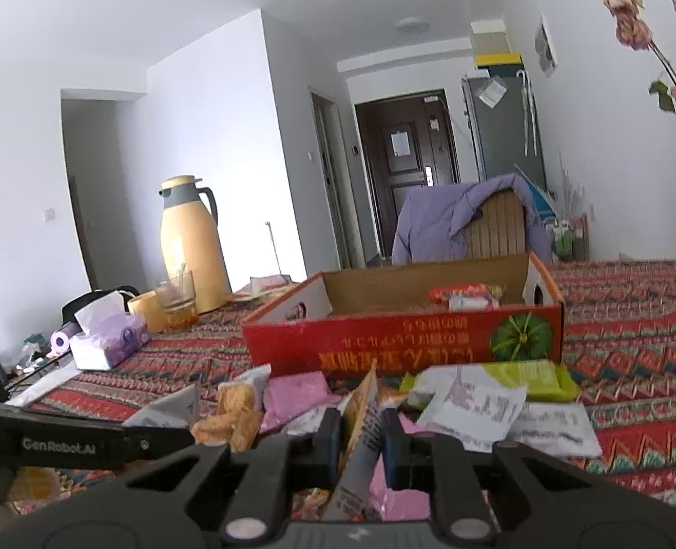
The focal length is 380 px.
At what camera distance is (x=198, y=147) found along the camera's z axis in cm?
310.2

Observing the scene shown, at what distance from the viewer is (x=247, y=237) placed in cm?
315.3

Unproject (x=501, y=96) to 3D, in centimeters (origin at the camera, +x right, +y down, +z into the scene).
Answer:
(128.1, -149.4, 266.9)

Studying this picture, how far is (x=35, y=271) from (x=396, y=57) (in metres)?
4.354

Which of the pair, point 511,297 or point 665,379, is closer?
point 665,379

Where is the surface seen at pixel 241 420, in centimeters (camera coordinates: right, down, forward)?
(-8.1, 11.8, 29.1)

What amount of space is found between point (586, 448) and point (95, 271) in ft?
15.812

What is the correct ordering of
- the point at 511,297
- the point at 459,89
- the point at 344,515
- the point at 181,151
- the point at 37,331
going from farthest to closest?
the point at 459,89
the point at 181,151
the point at 37,331
the point at 511,297
the point at 344,515

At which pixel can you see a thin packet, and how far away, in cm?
[360,437], 10.6 cm

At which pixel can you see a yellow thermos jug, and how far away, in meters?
(195, 244), 0.798 meters

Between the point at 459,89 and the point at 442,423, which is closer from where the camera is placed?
the point at 442,423

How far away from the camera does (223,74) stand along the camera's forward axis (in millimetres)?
2876

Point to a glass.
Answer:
[179,295]

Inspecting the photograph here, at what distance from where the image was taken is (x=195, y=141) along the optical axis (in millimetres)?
3095

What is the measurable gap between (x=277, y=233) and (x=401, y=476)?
3.055 m

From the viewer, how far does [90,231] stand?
3797mm

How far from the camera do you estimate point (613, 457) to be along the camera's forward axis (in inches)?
7.23

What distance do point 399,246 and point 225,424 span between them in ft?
3.798

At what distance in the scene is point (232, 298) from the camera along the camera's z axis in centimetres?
80.6

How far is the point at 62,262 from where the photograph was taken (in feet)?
7.691

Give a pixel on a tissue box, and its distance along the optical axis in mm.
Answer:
[106, 340], 560 mm
